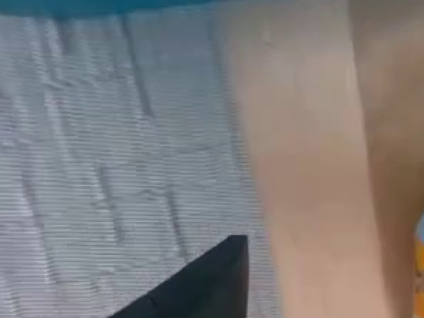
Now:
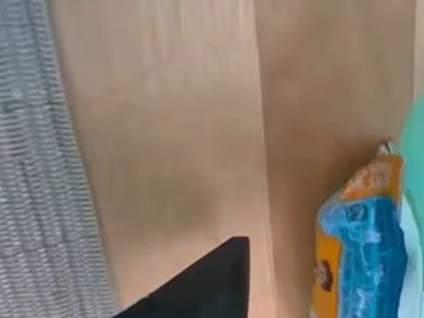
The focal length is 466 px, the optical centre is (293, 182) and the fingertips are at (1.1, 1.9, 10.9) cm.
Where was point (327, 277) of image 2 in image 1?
out of view
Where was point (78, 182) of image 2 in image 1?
[250, 199]
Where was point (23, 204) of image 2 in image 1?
[216, 213]
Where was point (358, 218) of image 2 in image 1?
out of view
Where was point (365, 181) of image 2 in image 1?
out of view
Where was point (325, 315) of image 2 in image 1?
out of view
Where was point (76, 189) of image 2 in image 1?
[249, 205]
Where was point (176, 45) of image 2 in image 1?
[301, 104]
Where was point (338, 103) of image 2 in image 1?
out of view
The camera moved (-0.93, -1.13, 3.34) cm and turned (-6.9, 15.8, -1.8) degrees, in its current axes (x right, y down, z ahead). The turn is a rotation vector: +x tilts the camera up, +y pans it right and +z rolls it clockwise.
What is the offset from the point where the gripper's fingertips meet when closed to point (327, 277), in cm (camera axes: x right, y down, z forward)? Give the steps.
In image 1: out of view, so can't triangulate
Depth by eye ≈ 12.2 cm
Right of the camera = (x - centre x) * depth / focal length = (327 - 293) * 12.2 / 466 = 0.9 cm
Down from the camera = (y - centre y) * depth / focal length = (277 - 182) * 12.2 / 466 = 2.5 cm
From the fingertips = (right, down, depth) - fingertips = (0.9, 2.5, 12.2) - (1.1, 1.9, 10.9) = (-0.2, 0.6, 1.3) cm
Between the fingers? maybe
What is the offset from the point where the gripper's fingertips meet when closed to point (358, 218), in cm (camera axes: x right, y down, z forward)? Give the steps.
In image 1: out of view, so can't triangulate
Depth by eye ≈ 11.4 cm
Right of the camera = (x - centre x) * depth / focal length = (358 - 293) * 11.4 / 466 = 1.6 cm
Down from the camera = (y - centre y) * depth / focal length = (218 - 182) * 11.4 / 466 = 0.9 cm
From the fingertips = (right, down, depth) - fingertips = (1.6, 0.9, 11.4) - (1.1, 1.9, 10.9) = (0.5, -1.0, 0.5) cm
Between the fingers? maybe
